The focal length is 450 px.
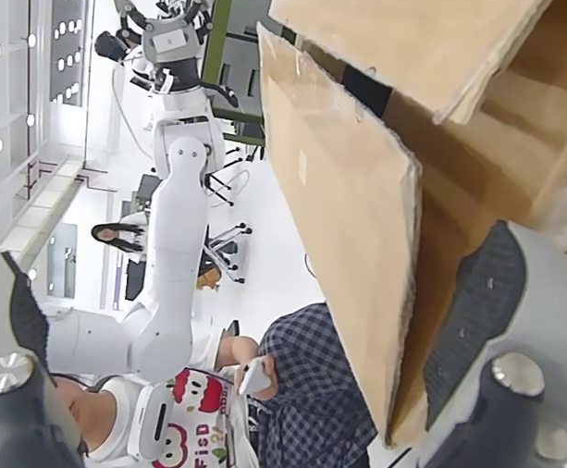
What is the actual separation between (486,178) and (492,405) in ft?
0.28

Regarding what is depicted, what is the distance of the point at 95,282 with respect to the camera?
610.5 cm

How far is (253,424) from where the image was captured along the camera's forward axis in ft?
3.40

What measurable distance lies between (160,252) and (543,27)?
589mm

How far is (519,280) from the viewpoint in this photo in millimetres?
86

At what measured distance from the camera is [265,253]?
3.39m

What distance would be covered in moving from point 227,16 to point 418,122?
155.9 cm

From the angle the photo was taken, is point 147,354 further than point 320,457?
No

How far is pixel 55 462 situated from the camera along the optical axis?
66 mm

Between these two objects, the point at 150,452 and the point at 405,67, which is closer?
the point at 405,67

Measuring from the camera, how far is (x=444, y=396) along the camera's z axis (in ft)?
0.29

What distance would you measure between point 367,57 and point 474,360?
4.22 inches

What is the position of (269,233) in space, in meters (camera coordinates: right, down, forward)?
(-0.139, 0.003, 3.364)

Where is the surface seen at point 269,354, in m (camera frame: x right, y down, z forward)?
(-0.038, 0.259, 0.945)

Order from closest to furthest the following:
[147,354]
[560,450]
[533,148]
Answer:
[560,450], [533,148], [147,354]

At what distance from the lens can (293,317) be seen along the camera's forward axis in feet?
3.13

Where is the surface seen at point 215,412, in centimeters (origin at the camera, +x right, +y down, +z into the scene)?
(-17.3, 43.5, 106.9)

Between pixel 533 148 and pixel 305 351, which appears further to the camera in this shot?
pixel 305 351

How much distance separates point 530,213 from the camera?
0.12 meters

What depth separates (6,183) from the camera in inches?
235.87

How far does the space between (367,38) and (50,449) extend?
0.15 metres

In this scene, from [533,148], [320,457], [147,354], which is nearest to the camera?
[533,148]
